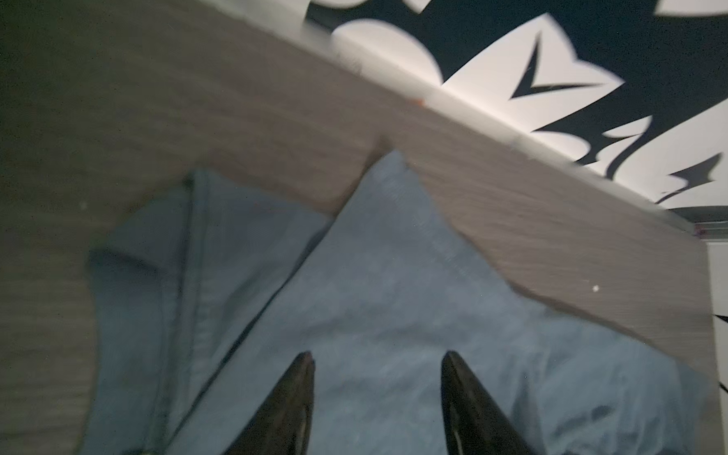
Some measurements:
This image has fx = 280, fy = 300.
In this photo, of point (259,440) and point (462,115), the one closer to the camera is point (259,440).
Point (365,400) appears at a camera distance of 16.7 cm.
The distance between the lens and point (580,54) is 19.6 cm.
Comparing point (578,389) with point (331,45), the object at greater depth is point (578,389).
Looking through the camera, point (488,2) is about 17.0 cm away.
